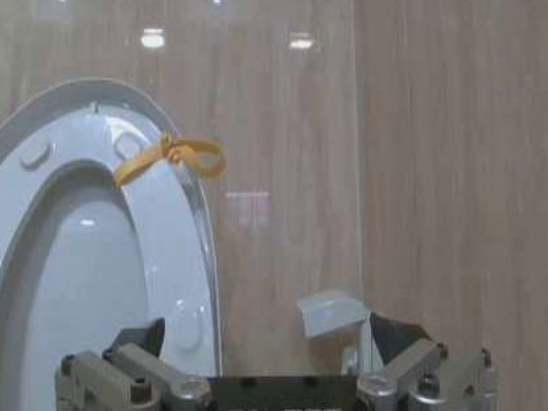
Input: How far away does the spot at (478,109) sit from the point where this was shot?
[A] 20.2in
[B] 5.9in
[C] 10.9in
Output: A
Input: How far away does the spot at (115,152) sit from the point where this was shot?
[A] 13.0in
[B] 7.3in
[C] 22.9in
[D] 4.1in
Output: C
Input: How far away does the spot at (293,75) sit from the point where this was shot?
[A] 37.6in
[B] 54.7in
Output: A
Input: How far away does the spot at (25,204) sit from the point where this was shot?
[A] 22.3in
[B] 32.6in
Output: A
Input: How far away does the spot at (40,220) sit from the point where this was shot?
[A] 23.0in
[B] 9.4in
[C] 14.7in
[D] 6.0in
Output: A
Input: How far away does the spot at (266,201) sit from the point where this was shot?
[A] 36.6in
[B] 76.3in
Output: A
